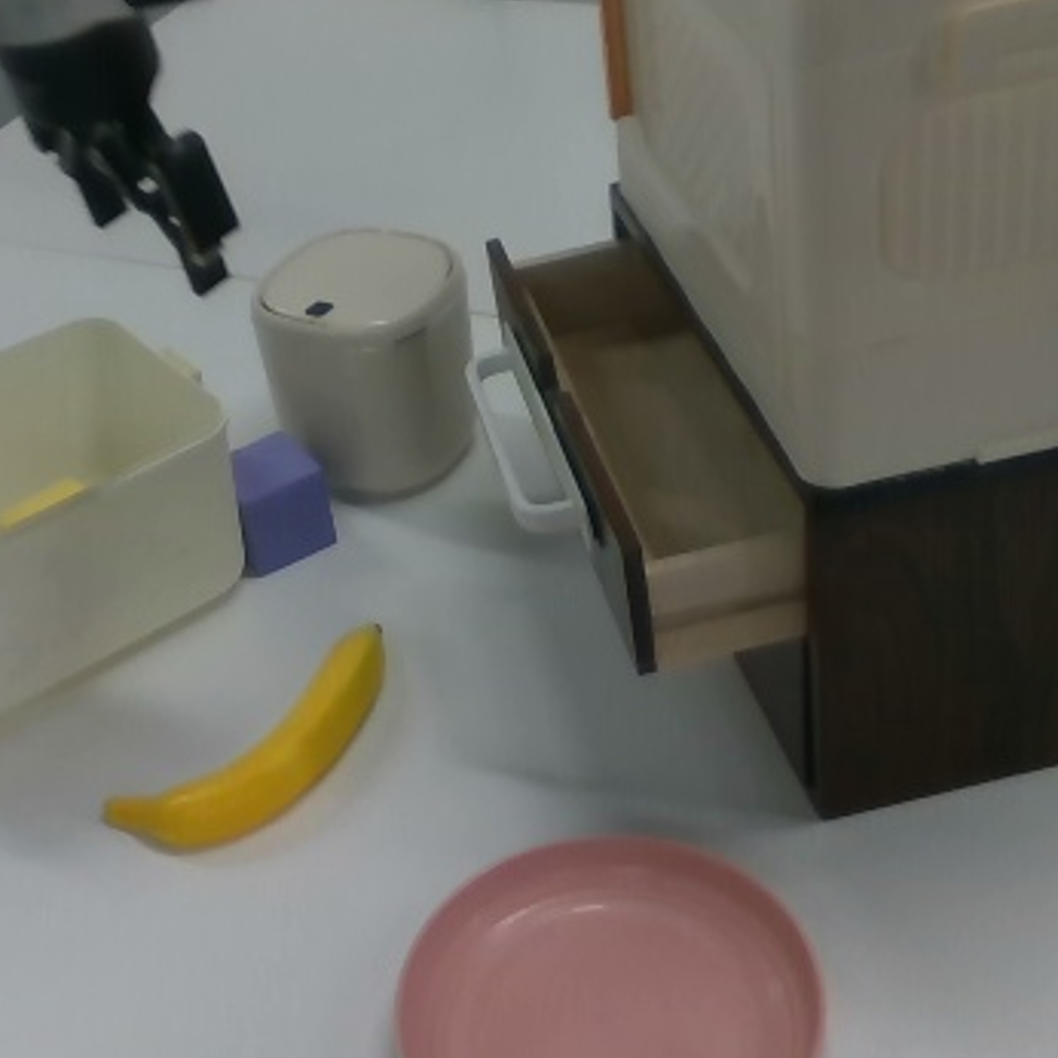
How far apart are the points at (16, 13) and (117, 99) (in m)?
0.070
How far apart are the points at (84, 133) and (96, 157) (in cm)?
2.4
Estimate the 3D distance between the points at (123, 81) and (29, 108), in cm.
5.0
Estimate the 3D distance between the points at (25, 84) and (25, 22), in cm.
4.5
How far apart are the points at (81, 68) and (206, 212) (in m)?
0.101
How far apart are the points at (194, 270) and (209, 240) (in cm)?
4.0
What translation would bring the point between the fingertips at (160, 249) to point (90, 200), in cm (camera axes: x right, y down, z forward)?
-3.9, -2.7, 0.8
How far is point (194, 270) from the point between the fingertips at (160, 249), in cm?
5.3
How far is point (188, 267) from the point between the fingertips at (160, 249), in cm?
5.5
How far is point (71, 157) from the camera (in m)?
0.962
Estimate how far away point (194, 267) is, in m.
0.956
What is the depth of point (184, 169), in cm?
89.6
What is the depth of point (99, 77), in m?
0.877
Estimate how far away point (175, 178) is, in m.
0.894
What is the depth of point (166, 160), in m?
0.889
